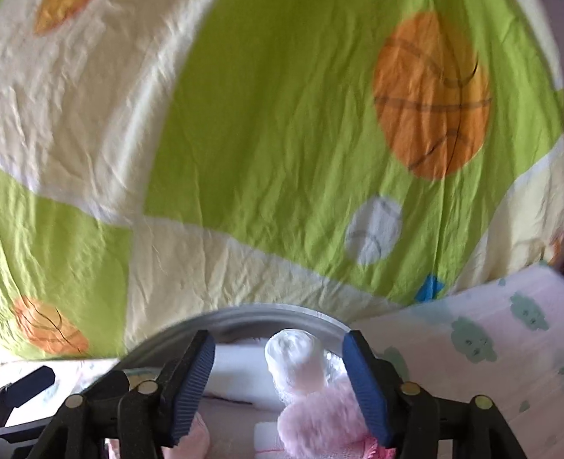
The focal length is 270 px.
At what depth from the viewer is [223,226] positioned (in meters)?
0.247

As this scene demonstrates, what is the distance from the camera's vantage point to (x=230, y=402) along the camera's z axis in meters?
0.198

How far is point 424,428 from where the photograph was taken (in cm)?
4.8

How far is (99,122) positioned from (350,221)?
0.244 m

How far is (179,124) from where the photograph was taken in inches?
7.49

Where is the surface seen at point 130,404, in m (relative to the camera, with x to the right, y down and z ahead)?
(-0.045, 0.050, 0.057)

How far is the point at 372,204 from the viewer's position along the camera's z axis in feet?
0.773

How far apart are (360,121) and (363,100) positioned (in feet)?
0.061

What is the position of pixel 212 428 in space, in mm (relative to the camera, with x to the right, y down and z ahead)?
(-60, 166, 174)

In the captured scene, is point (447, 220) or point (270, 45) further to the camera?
point (447, 220)

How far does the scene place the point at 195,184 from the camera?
221mm

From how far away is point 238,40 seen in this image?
0.169 meters

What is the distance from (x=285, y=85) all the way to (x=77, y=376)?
48.0 centimetres

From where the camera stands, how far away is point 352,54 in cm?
18.6

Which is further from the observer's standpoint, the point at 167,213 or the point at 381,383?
the point at 167,213

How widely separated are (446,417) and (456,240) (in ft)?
0.786

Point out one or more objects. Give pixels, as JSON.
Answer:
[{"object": "clear-wrapped white roll", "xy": [291, 353]}]

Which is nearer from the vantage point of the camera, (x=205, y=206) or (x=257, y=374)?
(x=257, y=374)
